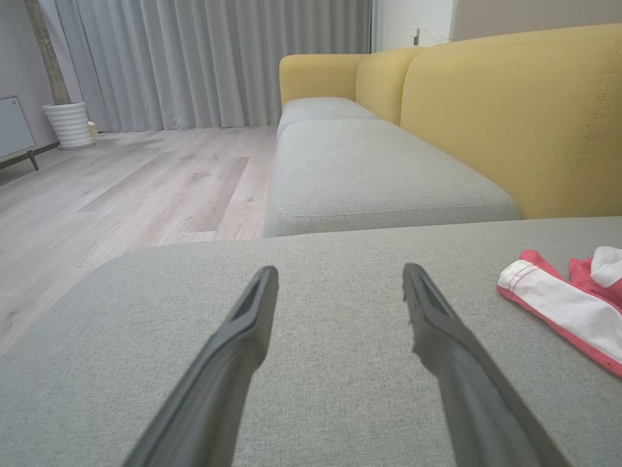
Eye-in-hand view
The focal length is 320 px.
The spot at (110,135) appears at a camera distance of 3499mm.
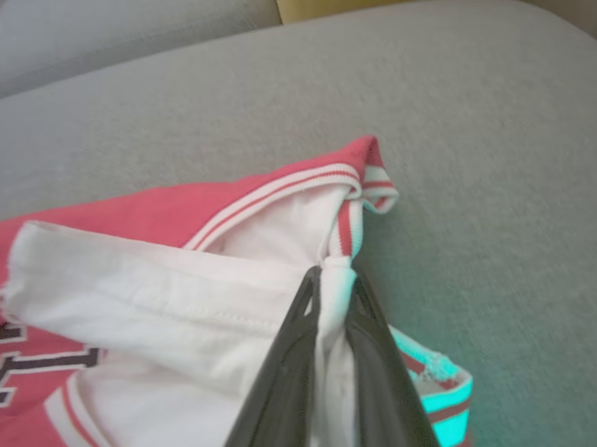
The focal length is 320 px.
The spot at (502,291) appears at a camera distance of 133mm.
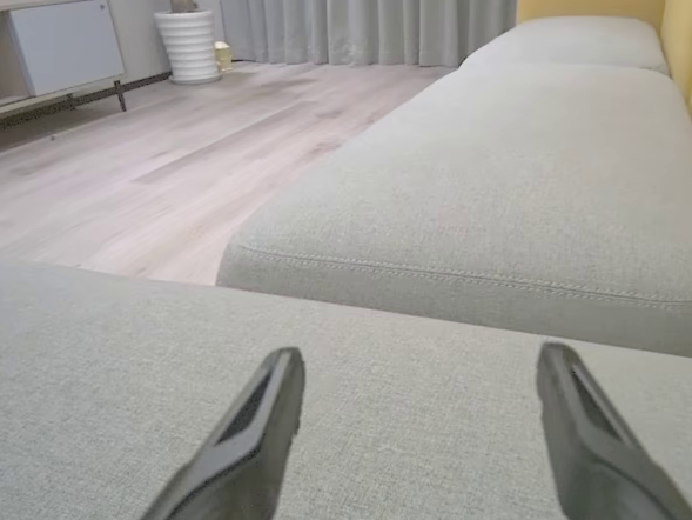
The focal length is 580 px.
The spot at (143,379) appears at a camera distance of 352mm.
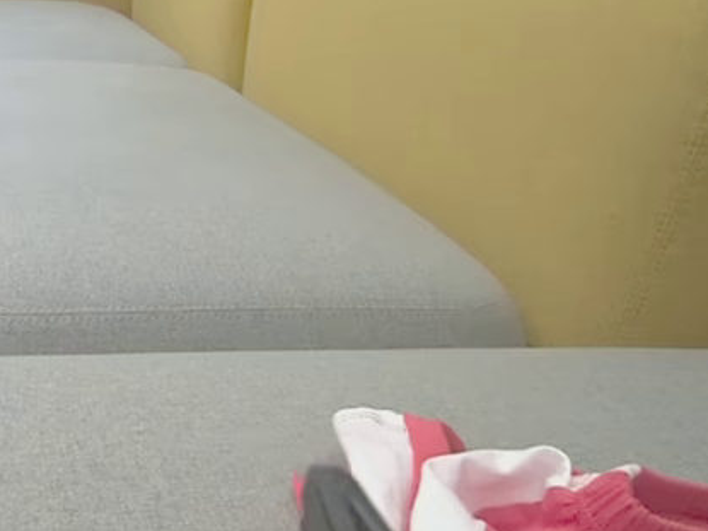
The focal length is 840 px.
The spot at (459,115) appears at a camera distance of 978mm.
